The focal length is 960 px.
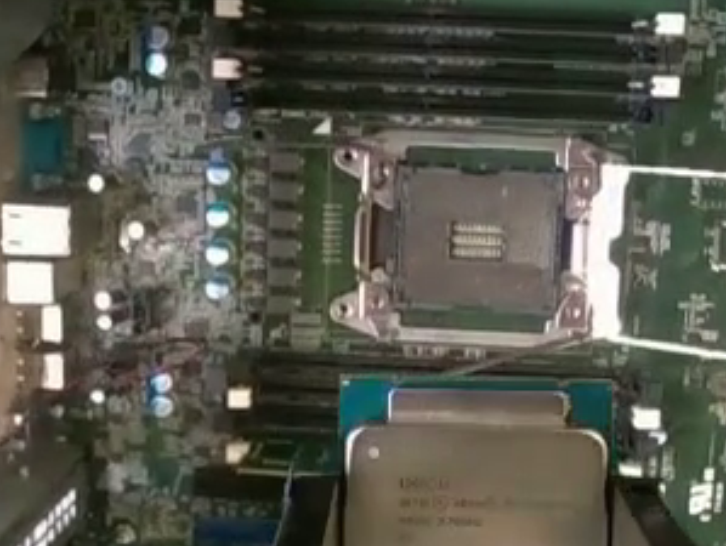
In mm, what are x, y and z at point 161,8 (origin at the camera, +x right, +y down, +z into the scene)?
(-71, -94, 337)

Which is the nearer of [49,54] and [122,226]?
[49,54]

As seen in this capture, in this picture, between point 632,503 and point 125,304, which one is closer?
point 632,503

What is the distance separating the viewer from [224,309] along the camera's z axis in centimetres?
35.5

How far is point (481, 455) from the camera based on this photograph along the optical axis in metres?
0.159

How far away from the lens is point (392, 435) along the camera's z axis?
0.160m

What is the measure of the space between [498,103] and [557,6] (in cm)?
3.9

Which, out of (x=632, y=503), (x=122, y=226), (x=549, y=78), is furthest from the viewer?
(x=122, y=226)

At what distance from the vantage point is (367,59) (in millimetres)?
332

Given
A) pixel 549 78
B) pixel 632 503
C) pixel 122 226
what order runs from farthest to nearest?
pixel 122 226 → pixel 549 78 → pixel 632 503

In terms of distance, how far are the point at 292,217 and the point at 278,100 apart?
0.136 ft

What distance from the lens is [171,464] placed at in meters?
0.370

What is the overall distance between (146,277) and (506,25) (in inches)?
6.21

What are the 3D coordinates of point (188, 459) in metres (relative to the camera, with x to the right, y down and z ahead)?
(-0.066, 0.070, 0.369)

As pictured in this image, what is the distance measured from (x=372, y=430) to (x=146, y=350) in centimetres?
21.6

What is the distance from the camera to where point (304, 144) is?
34.2cm

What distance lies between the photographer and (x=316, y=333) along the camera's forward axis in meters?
0.354

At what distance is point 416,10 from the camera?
32.9cm

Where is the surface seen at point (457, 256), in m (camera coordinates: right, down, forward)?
(0.034, -0.006, 0.343)

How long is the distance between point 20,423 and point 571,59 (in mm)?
231

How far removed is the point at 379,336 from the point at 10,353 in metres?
0.129

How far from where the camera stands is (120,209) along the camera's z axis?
352mm
